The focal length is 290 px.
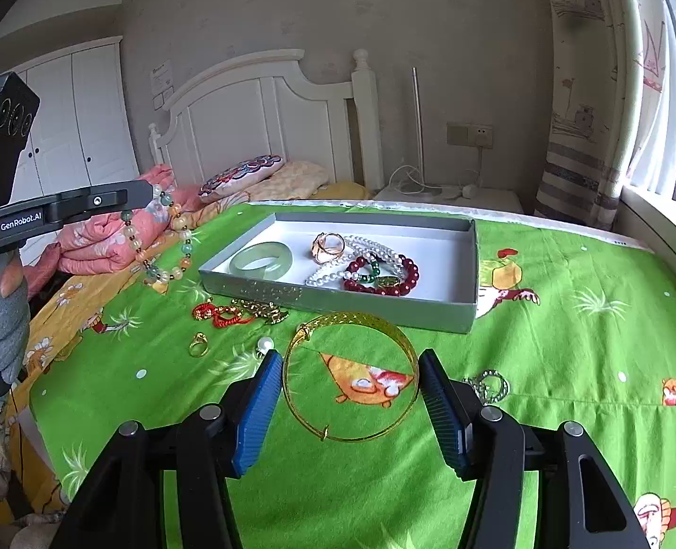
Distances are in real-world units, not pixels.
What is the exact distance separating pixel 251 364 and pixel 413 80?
1.002 m

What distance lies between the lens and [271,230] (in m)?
0.432

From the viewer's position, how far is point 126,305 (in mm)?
321

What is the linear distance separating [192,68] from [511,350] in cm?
186.9

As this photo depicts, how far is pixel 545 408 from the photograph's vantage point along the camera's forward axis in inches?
5.63

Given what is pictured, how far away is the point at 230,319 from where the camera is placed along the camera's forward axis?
271 mm

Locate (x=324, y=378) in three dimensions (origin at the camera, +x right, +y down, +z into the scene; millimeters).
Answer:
(-11, 76, 205)

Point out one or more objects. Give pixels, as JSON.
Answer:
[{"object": "bead bracelet", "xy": [160, 236]}]

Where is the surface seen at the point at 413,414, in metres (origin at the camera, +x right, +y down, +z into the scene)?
(0.048, 0.090, 0.168)

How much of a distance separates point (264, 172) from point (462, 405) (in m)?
1.118

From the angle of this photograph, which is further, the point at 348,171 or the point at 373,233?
the point at 348,171

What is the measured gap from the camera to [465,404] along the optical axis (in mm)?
74

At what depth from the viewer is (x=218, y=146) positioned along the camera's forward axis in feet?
4.501

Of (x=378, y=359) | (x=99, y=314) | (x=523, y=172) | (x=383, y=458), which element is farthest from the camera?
(x=523, y=172)

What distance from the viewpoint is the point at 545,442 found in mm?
57

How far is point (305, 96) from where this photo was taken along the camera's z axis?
41.29 inches

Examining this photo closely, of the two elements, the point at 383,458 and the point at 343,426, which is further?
the point at 343,426

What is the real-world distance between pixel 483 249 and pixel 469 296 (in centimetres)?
12.1
